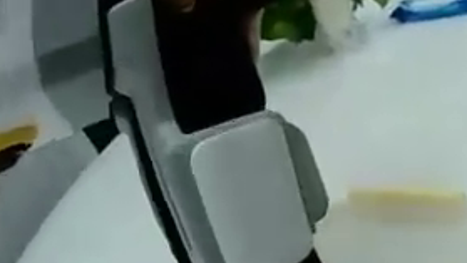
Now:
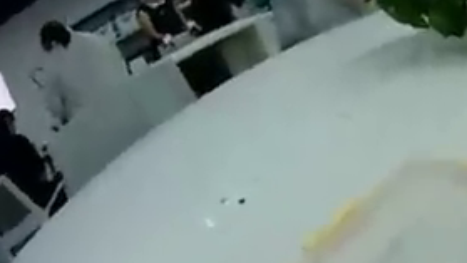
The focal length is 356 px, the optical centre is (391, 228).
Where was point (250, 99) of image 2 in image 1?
[125, 160]
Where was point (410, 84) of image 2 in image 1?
hidden
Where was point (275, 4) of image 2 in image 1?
hidden
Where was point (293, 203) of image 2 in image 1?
out of view
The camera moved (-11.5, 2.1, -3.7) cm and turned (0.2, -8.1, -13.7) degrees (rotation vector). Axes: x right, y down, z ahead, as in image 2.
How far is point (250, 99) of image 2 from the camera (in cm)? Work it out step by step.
Same point in image 1: (125, 160)
Lens distortion: too large to triangulate
Depth ≈ 69.2 cm
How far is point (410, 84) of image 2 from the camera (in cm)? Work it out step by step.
Same point in image 1: hidden, so can't triangulate
Depth ≈ 57.0 cm
